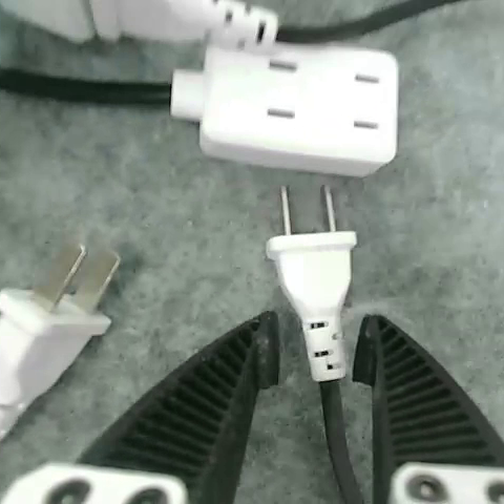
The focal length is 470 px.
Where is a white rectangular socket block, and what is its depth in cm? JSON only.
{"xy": [297, 107], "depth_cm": 11.5}
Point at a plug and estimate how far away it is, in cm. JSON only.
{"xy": [45, 326], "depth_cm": 9.6}
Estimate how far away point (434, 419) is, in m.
0.095
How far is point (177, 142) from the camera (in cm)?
12.4
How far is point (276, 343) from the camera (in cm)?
12.0
